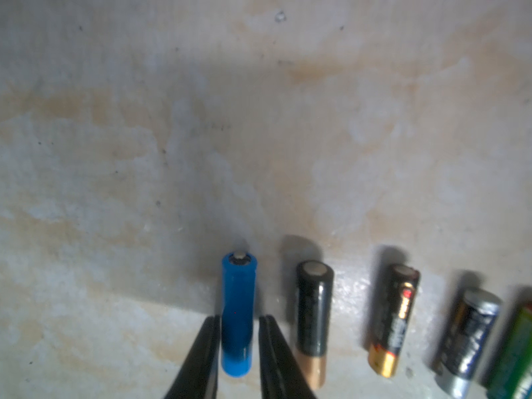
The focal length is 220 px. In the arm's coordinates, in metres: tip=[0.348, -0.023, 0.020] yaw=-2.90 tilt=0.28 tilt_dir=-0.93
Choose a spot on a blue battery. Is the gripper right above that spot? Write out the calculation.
Blue battery: at (239, 290)
Spot straight below the gripper: (245, 326)
Error right in the picture ≈ -0.002 m
Error up in the picture ≈ 0.020 m
Picture right, in the arm's axes = (cos(yaw), sin(yaw)) = (cos(-2.90), sin(-2.90)) = (-0.971, -0.239)
Picture up, in the arm's axes = (-sin(yaw), cos(yaw)) = (0.239, -0.971)
Move = error right × picture right + error up × picture up = -0.002 × (-0.971, -0.239) + 0.020 × (0.239, -0.971) = (0.007, -0.019) m
Goal = tip + move = (0.348, -0.023) + (0.007, -0.019) = (0.355, -0.042) m
Length of the move = √(0.007² + (-0.019)²) = 0.02025 m
Lined up (within 0.02 m)? 0.02025 ≥ 0.02, so no
